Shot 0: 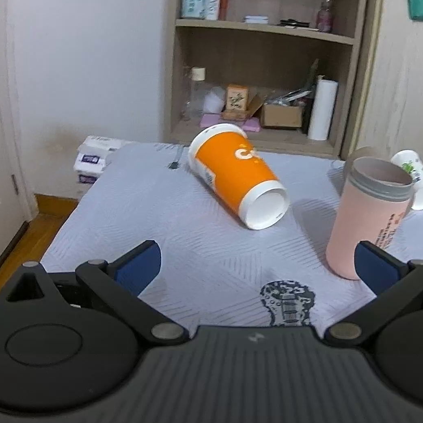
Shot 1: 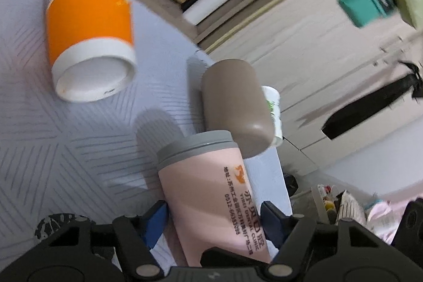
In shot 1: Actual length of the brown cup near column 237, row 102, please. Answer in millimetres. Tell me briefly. Around 121 millimeters long.
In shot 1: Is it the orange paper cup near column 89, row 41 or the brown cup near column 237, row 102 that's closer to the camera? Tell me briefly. Should be the orange paper cup.
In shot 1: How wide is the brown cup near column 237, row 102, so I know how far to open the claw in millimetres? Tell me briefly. Close to 73 millimeters.
